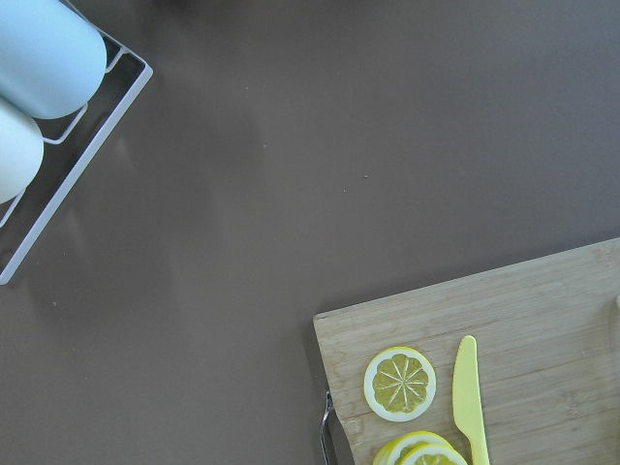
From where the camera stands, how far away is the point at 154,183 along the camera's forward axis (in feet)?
1.276

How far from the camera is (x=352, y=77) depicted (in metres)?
0.391

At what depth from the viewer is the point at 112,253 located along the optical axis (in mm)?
386

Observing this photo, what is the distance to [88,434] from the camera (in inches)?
14.95

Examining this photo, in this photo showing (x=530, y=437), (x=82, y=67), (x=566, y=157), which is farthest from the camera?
(x=566, y=157)

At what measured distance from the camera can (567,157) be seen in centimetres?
38.7

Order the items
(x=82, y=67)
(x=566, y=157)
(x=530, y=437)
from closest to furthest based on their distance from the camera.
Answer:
(x=82, y=67) < (x=530, y=437) < (x=566, y=157)

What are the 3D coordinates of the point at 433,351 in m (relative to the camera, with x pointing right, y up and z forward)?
(0.099, -0.094, 0.364)

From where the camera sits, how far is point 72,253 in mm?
387

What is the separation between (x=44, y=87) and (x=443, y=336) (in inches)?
13.35

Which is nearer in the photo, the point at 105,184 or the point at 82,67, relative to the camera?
the point at 82,67

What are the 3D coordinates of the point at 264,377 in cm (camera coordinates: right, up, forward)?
(-3.8, -12.0, 38.0)

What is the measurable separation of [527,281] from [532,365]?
0.223 ft

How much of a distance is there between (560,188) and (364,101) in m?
0.184

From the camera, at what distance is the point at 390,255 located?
1.260ft

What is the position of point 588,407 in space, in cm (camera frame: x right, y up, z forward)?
(22.6, -14.0, 36.4)

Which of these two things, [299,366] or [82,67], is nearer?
[82,67]

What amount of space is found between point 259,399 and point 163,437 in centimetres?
8.7

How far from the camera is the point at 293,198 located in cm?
38.7

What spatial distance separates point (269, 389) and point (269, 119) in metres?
0.231

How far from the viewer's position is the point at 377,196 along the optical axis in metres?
0.387

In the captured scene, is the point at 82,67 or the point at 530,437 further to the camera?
the point at 530,437

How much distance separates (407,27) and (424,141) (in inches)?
4.00
